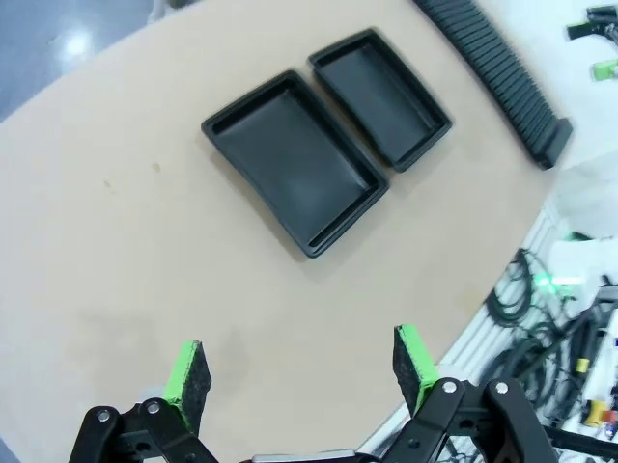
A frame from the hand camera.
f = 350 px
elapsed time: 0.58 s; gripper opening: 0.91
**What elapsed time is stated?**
The stated elapsed time is 0.58 s.

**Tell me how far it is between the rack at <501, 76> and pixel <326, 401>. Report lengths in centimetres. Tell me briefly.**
A straight line from the rack at <501, 76> to pixel <326, 401> would be 62.5 centimeters long.

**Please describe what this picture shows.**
The picture shows two shallow rectangular trays and a long ribbed object on a table, with a gripper's fingers at the lower edge and tangled cables to the right.

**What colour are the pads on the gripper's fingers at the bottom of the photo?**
Bright green and black.

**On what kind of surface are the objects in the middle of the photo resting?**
They are resting on a smooth, light beige tabletop with a curved edge.

